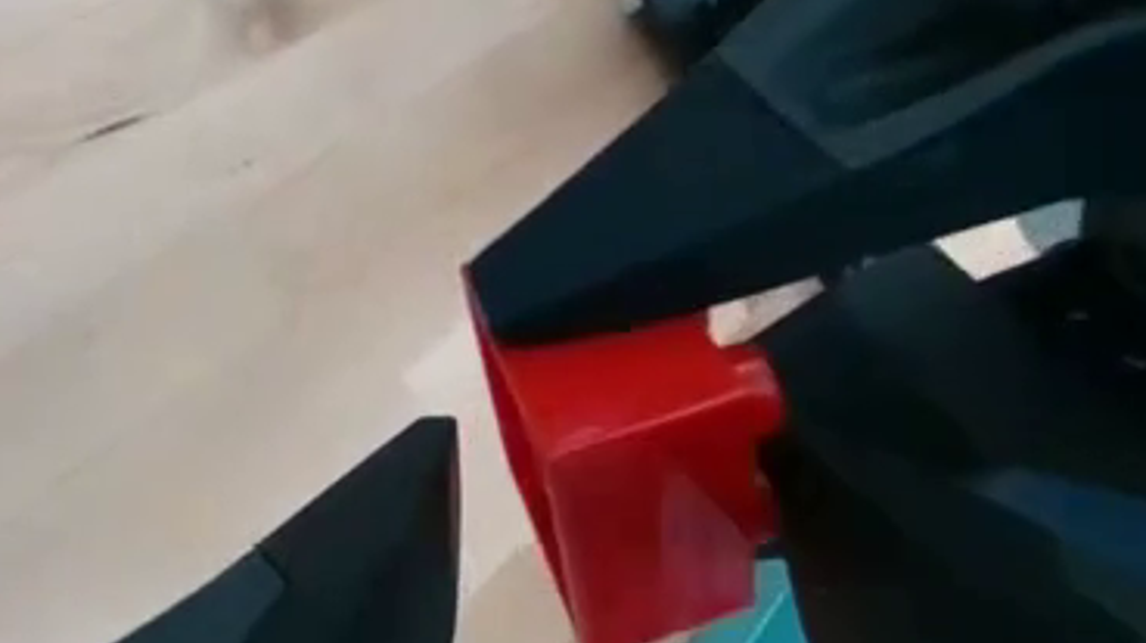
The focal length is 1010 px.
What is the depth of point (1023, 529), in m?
0.078
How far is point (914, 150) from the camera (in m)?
0.097
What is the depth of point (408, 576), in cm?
8.0
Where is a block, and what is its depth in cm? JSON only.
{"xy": [632, 479], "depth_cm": 10.0}
